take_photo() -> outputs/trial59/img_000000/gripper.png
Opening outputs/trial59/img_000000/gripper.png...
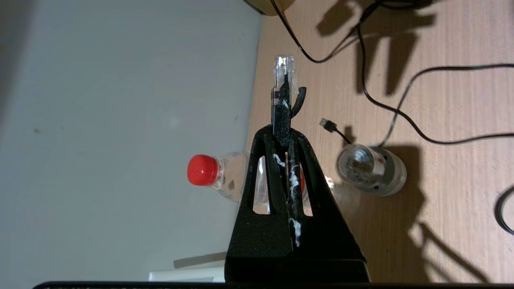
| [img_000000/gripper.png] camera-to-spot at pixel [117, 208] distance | 16.0 inches |
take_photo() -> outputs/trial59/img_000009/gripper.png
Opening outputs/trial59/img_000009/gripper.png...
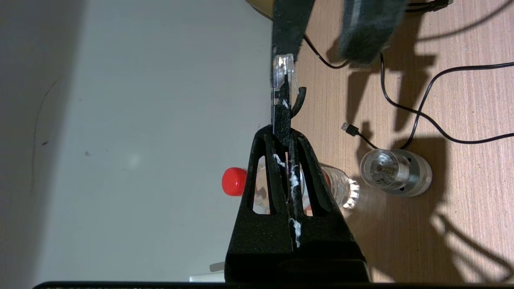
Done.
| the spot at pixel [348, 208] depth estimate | 17.2 inches |
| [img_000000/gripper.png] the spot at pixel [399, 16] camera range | 14.9 inches |
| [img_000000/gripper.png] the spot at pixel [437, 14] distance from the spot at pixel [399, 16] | 2.0 inches |
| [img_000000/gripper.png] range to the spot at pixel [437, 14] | 13.4 inches |
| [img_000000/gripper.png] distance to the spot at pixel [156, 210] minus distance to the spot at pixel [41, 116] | 4.0 inches |
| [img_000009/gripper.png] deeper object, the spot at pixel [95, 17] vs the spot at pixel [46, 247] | the spot at pixel [95, 17] |
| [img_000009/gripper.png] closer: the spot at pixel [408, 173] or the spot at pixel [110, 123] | the spot at pixel [408, 173] |
